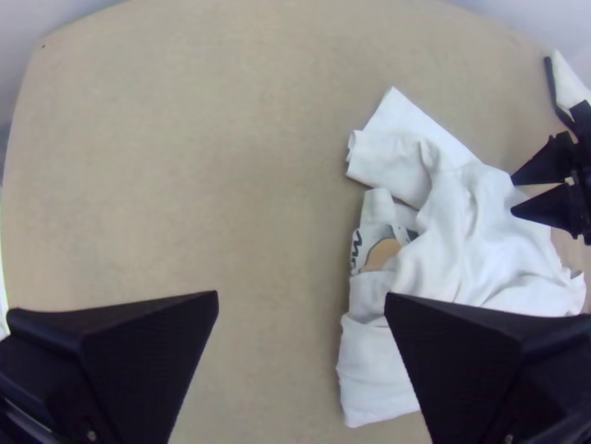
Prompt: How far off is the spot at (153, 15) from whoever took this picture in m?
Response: 0.263 m

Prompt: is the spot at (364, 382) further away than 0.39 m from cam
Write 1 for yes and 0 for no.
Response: 0

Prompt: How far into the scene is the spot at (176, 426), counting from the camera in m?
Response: 0.207 m

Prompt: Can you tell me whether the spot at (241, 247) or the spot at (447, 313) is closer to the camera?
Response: the spot at (447, 313)

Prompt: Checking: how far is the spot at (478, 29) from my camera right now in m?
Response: 0.356 m

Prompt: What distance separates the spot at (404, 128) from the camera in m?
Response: 0.281 m

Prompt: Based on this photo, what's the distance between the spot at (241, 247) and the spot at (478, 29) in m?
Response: 0.561 m

